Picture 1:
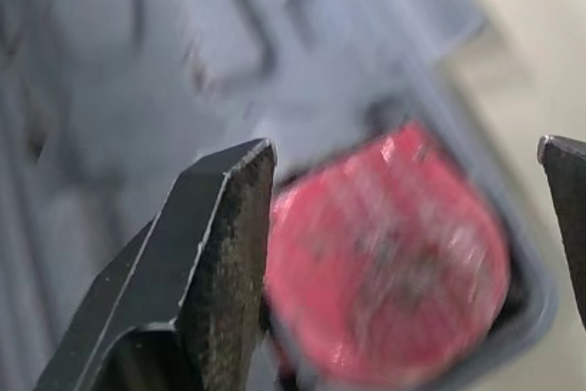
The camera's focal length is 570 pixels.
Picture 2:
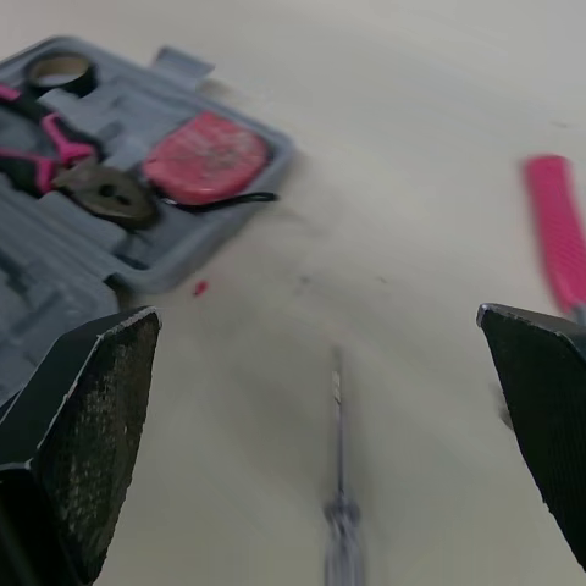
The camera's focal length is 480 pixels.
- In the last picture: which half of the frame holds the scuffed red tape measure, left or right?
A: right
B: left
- B
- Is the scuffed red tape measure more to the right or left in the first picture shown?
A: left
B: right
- B
